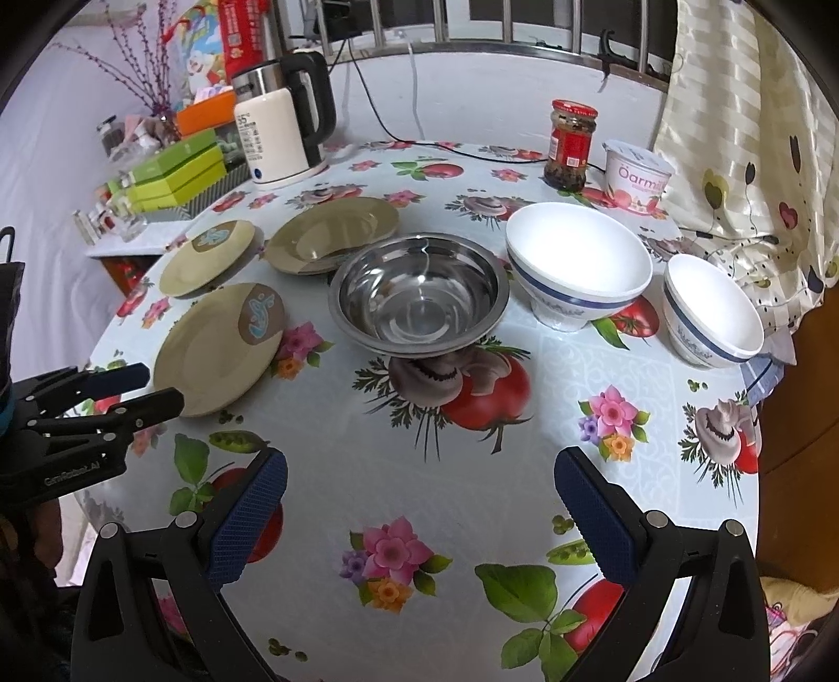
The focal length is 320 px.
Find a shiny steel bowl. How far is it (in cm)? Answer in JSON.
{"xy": [426, 294], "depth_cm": 27.0}
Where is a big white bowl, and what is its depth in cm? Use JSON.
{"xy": [581, 266], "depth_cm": 23.6}
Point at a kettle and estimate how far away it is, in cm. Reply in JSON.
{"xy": [289, 100], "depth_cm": 36.1}
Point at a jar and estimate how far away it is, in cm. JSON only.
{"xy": [572, 119], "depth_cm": 30.1}
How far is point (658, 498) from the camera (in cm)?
15.4
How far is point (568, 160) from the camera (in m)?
0.35
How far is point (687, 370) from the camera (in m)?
0.21
